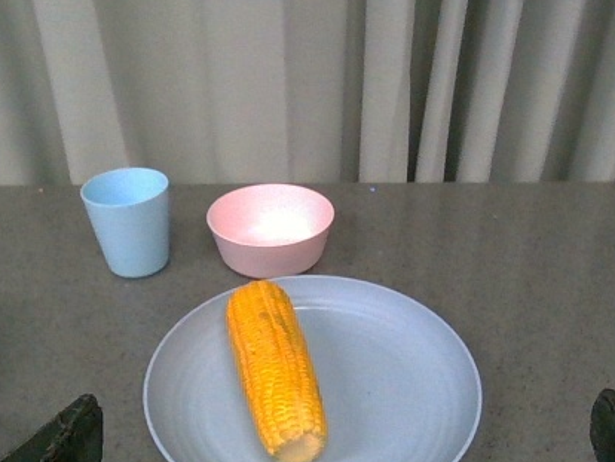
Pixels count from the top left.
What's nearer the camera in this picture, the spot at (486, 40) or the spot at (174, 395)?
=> The spot at (174, 395).
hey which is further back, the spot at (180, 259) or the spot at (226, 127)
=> The spot at (226, 127).
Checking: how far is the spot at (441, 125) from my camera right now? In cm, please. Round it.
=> Around 68 centimetres.
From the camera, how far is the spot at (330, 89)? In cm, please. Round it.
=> Around 68 centimetres.
